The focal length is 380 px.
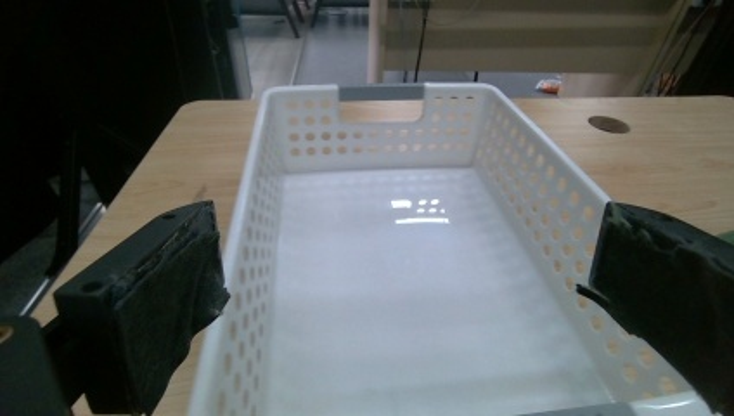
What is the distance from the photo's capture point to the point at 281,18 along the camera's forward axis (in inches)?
135.44

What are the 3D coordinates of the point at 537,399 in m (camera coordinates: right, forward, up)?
(0.094, 0.203, -0.105)

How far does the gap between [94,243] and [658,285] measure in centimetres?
34.2

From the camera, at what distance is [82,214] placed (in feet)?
4.108

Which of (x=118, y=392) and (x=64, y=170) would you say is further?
(x=64, y=170)

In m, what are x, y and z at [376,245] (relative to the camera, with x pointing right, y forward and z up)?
(0.009, 0.293, -0.030)

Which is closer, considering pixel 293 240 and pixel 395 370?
pixel 395 370

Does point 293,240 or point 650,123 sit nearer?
point 293,240

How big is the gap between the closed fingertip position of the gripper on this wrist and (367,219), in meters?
0.204

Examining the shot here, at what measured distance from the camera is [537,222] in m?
0.276

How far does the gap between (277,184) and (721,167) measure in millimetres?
471

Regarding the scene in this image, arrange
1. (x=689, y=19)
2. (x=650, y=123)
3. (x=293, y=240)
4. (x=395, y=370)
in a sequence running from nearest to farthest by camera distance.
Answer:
(x=395, y=370) → (x=293, y=240) → (x=650, y=123) → (x=689, y=19)

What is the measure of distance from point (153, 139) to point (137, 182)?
3.664 ft

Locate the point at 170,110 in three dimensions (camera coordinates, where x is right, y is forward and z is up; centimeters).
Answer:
(-65.2, 124.8, 32.5)

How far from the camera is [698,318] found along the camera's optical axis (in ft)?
0.213

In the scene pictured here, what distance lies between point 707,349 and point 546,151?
8.69 inches

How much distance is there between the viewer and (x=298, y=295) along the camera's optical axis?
0.830 feet

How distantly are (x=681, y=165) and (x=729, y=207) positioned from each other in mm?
72

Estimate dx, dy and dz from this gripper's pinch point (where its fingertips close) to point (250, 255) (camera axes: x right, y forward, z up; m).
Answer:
(-0.072, 0.086, -0.019)

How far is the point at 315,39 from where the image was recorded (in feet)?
10.031

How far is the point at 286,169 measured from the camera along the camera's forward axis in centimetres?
36.6

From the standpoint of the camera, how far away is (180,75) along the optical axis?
46.28 inches

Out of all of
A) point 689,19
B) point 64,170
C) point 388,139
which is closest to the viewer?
point 388,139

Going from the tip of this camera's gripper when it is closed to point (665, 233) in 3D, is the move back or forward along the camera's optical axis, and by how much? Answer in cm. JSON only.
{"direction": "back", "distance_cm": 4.1}

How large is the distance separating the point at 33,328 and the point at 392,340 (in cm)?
19.7

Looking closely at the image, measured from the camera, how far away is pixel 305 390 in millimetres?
203

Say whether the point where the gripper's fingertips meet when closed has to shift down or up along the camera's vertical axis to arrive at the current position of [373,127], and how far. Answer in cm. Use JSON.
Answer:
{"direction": "up", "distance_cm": 8.2}
